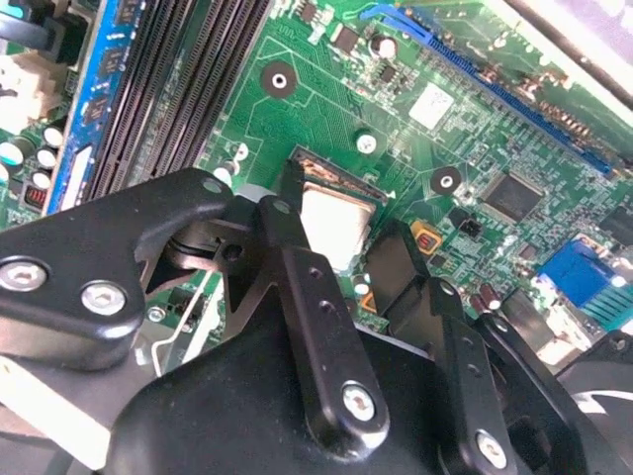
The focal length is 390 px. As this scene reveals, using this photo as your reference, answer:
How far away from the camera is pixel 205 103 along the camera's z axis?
134 millimetres

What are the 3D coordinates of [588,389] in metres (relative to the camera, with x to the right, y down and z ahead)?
(0.095, 0.054, 0.134)

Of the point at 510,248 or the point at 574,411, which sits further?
the point at 510,248

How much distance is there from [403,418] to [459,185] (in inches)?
4.17

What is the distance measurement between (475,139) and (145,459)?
0.472ft

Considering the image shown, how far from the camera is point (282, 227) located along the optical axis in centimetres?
10.4

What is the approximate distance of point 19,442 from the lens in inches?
8.32

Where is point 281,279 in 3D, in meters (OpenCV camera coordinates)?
(-0.007, 0.010, 0.087)

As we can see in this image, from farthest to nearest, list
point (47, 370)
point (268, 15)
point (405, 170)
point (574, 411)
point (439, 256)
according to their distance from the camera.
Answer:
point (439, 256) > point (405, 170) > point (268, 15) > point (574, 411) > point (47, 370)

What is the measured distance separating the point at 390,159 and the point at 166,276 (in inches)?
3.60

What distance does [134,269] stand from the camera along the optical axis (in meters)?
0.07

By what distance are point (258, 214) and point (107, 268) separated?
4.6 cm

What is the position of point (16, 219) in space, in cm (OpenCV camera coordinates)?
(-12.0, -0.6, 15.5)

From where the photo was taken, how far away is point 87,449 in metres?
0.06

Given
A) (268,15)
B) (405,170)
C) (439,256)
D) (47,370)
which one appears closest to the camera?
(47,370)

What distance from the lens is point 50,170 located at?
5.32 inches

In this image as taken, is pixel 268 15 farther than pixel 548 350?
No

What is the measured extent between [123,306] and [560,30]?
87mm

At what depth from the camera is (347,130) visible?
14.4 cm

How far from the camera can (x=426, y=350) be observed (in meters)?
0.10

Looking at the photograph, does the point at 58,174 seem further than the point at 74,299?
Yes

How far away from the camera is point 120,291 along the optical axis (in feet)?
0.22
